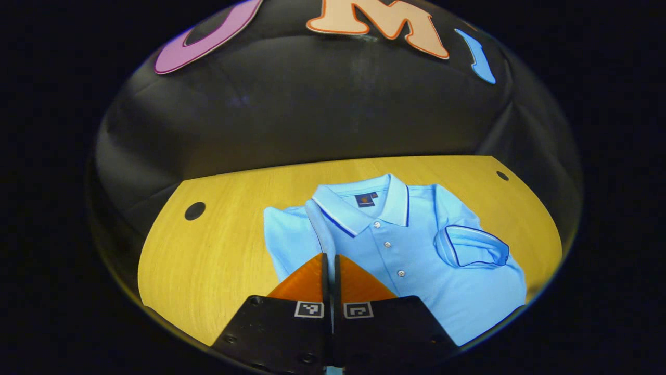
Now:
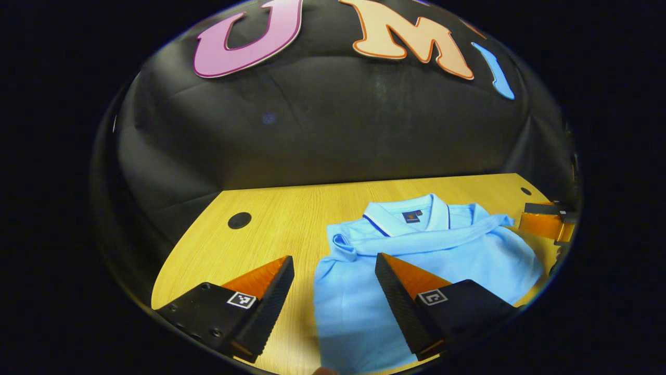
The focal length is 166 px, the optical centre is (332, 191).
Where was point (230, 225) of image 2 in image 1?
[186, 216]
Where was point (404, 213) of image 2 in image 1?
[356, 196]
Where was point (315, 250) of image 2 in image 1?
[261, 239]
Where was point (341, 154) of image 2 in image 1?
[292, 135]
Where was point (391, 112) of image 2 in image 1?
[346, 89]
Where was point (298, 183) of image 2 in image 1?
[252, 167]
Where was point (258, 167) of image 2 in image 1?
[212, 155]
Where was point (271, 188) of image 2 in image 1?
[227, 174]
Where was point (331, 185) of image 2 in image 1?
[284, 168]
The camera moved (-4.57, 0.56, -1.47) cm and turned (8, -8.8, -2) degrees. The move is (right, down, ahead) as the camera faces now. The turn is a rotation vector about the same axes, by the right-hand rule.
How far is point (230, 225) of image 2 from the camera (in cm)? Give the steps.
In image 1: (186, 216)
Lens distortion: too large to triangulate
Estimated depth: about 27.3 cm
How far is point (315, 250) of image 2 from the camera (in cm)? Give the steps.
In image 1: (261, 239)
Lens distortion: too large to triangulate
Estimated depth: about 22.0 cm
